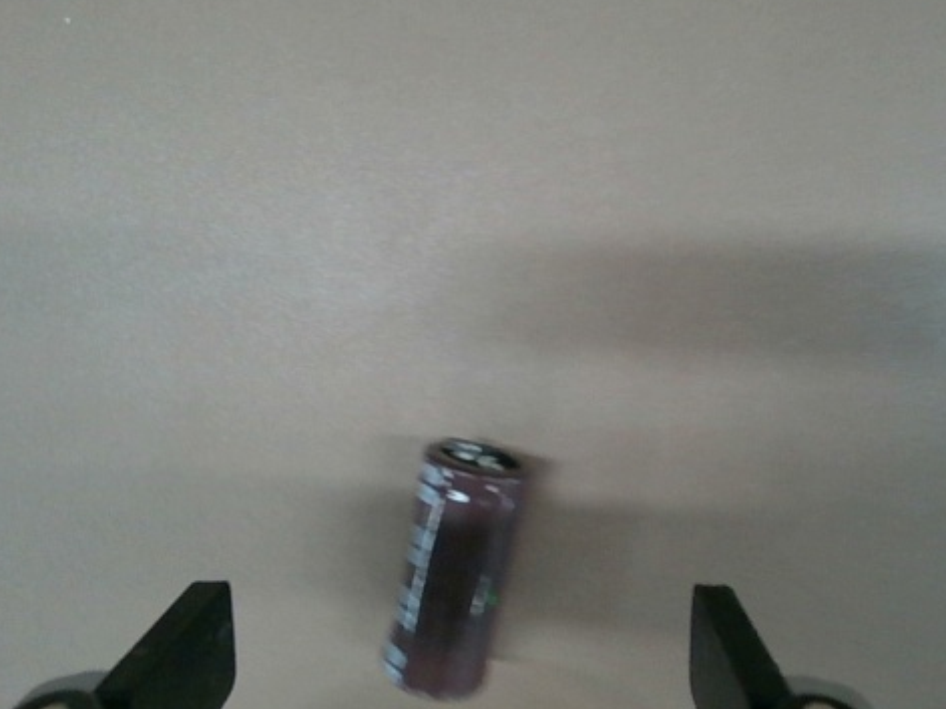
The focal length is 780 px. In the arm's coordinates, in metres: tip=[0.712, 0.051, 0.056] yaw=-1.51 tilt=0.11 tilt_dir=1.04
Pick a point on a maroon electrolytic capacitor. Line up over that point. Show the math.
Maroon electrolytic capacitor: at (470, 483)
Spot straight below the gripper: (482, 572)
Error right in the picture ~ -0.002 m
Error up in the picture ~ 0.023 m
Picture right, in the arm's axes = (cos(yaw), sin(yaw)) = (cos(-1.51), sin(-1.51)) = (0.061, -0.998)
Picture up, in the arm's axes = (-sin(yaw), cos(yaw)) = (0.998, 0.061)
Move = error right * picture right + error up * picture up = -0.002 * (0.061, -0.998) + 0.023 * (0.998, 0.061) = (0.023, 0.003) m
Goal = tip + move = (0.712, 0.051) + (0.023, 0.003) = (0.735, 0.054) m
Distance to move = sqrt(0.023**2 + 0.003**2) = 0.023 m
Lined up before the move (within 0.02 m)? 0.023 >= 0.02, so no
